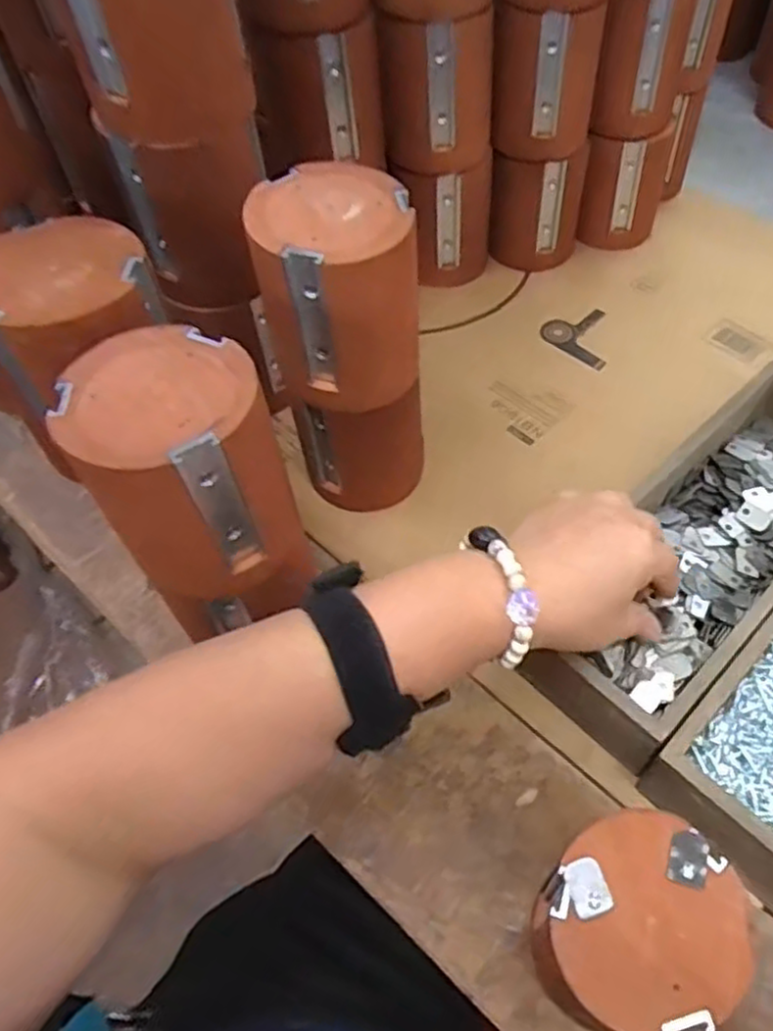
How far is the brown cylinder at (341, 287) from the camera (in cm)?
36.8
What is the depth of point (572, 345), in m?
0.598
